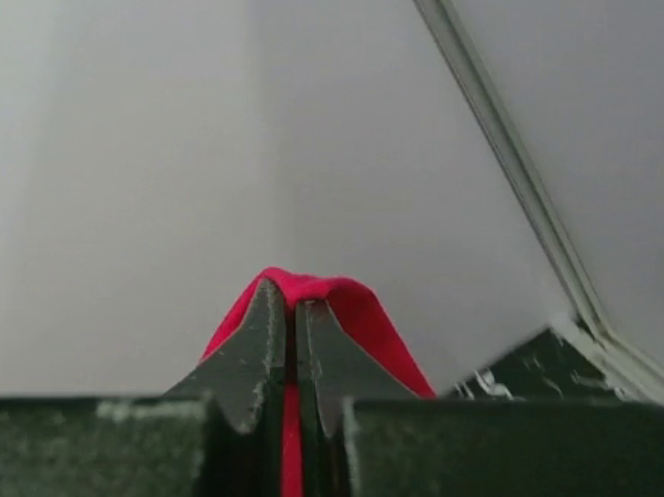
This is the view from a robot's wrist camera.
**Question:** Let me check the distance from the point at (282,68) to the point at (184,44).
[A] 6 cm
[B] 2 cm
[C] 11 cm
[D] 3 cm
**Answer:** [C]

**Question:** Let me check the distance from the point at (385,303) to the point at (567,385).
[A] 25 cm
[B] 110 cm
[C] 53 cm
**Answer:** [A]

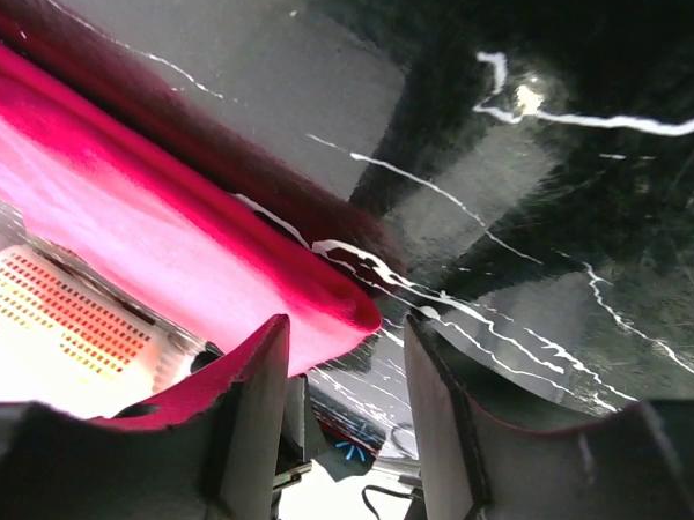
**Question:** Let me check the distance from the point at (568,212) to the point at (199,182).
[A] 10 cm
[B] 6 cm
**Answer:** [A]

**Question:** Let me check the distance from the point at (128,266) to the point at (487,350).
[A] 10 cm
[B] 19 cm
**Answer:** [B]

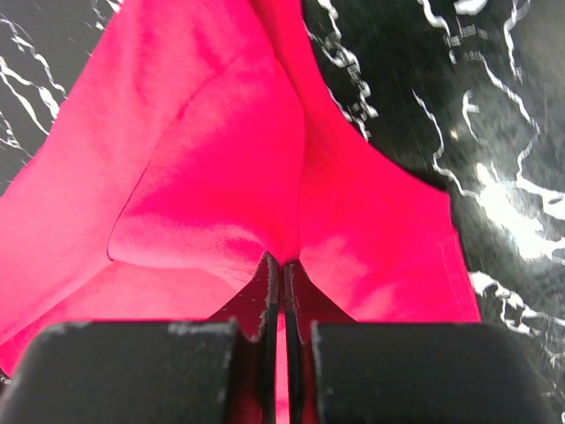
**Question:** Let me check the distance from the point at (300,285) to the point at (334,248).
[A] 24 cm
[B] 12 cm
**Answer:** [B]

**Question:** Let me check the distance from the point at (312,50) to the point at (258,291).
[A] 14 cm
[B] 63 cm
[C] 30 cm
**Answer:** [A]

